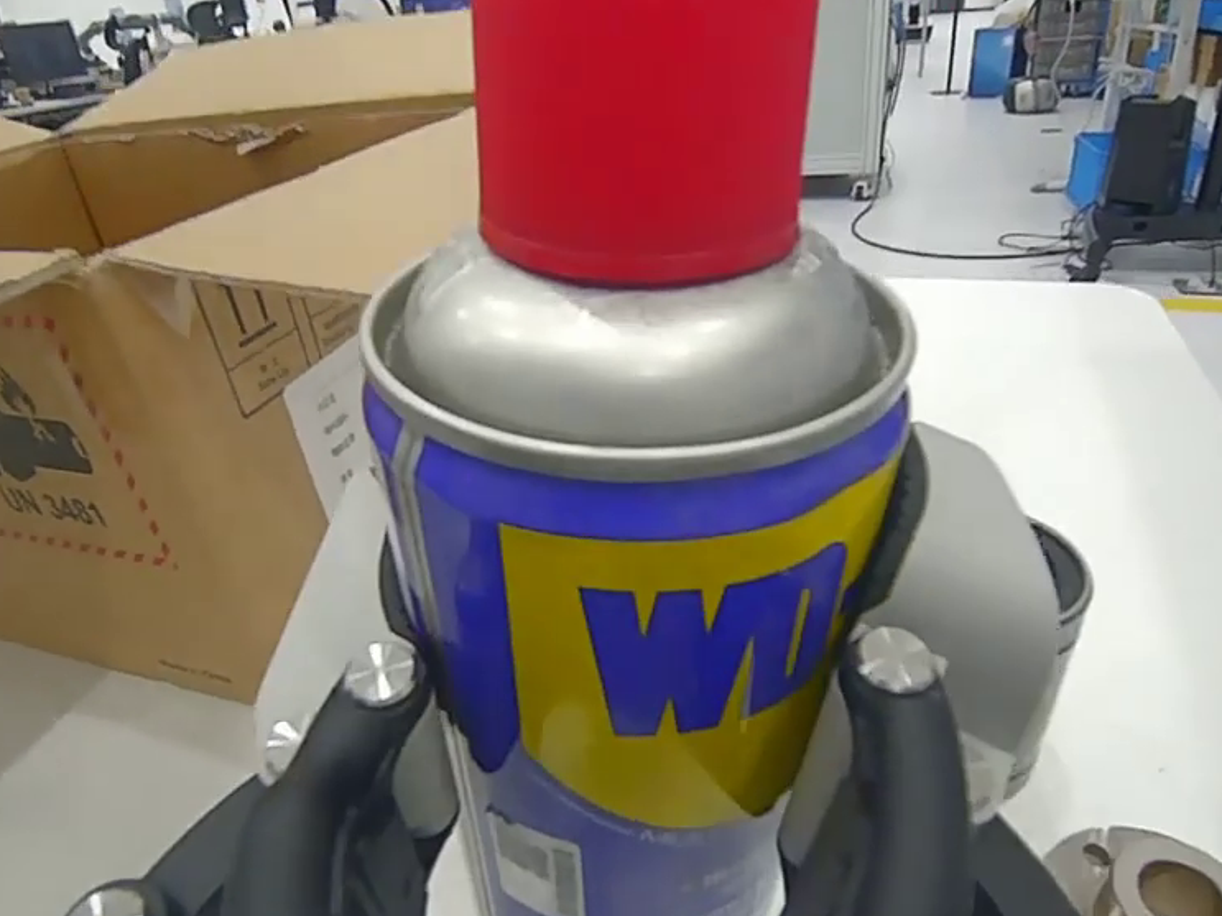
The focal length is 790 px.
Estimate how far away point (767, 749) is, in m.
0.094
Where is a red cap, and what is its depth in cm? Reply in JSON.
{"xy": [638, 66], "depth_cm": 6.7}
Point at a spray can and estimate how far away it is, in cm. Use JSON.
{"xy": [638, 403], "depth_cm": 7.2}
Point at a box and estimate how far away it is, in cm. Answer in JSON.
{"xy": [17, 403], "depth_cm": 22.6}
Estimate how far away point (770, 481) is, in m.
0.075
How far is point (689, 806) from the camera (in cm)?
9.5
